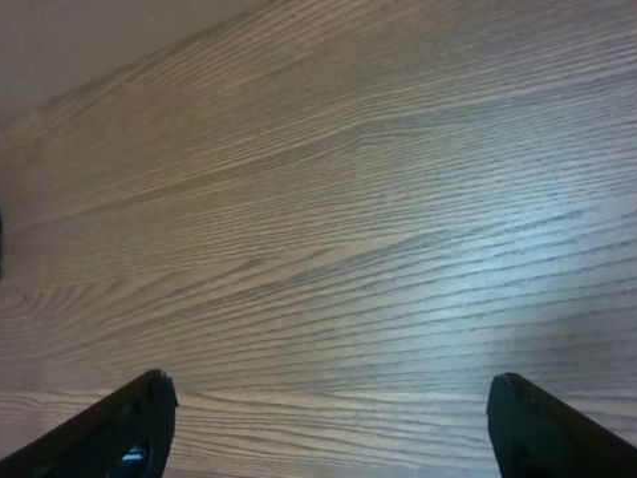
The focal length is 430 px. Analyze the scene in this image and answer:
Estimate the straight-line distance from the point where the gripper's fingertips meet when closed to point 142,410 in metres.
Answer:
0.038

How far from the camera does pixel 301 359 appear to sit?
37.2 cm

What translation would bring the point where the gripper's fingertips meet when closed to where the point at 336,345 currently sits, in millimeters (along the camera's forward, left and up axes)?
(264, -13, -55)

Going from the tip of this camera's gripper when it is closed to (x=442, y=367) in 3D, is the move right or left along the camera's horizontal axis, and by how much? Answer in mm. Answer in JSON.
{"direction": "right", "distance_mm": 90}

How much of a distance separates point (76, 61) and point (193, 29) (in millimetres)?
151

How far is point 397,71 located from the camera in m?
0.358

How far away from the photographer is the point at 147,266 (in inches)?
18.42

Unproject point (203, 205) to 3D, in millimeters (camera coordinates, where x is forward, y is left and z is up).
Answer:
(441, 116, 34)

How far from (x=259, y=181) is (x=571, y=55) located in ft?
0.893

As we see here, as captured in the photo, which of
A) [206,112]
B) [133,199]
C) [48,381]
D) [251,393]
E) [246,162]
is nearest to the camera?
[251,393]

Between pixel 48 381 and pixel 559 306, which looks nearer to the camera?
pixel 559 306

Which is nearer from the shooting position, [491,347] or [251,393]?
[491,347]

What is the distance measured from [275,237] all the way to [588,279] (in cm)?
25.0

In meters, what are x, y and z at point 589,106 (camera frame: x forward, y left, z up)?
(0.290, -0.188, 0.091)

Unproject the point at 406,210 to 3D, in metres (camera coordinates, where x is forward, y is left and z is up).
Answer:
(0.343, -0.071, 0.023)

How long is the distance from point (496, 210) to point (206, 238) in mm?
273

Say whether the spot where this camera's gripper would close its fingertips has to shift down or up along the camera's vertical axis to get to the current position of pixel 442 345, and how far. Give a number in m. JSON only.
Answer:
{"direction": "down", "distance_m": 0.046}

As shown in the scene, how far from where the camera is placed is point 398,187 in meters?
0.347

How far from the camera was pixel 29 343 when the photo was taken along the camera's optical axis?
54.9cm

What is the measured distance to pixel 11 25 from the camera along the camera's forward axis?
423 millimetres

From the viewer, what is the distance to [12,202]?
1.969 feet

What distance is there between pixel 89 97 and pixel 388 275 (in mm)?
448

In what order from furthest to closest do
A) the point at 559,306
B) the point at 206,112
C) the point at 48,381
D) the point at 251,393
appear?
the point at 48,381, the point at 206,112, the point at 251,393, the point at 559,306

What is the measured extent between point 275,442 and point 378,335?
0.447 feet

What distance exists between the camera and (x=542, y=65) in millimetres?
306

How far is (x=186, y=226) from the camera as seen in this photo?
448mm

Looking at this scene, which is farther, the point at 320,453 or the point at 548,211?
the point at 320,453
